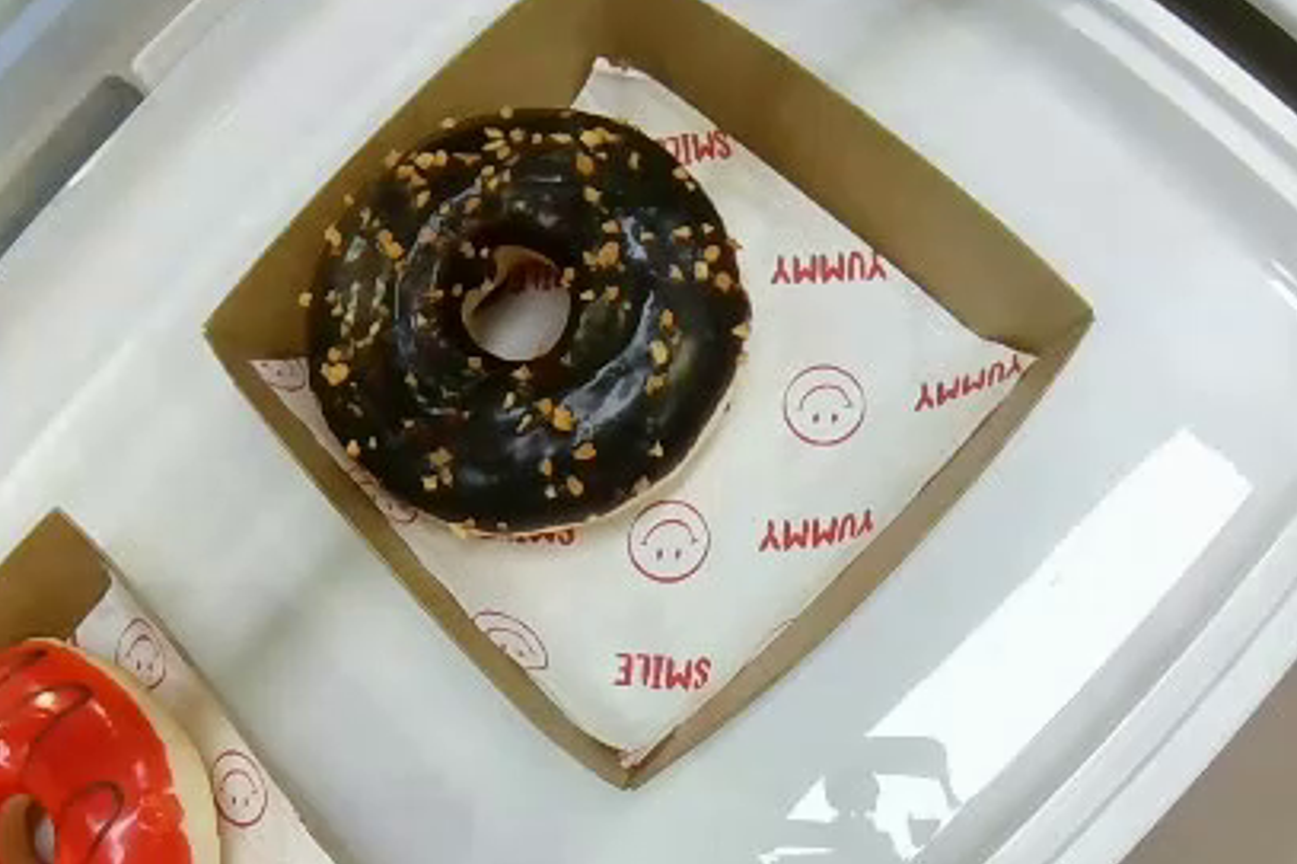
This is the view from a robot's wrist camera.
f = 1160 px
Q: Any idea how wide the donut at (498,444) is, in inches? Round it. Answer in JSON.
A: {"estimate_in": 4}
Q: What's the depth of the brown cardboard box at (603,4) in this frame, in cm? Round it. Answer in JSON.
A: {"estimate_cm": 26}
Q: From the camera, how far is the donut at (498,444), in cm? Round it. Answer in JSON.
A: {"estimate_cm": 23}
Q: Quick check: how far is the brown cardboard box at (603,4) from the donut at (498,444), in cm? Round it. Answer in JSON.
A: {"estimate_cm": 12}
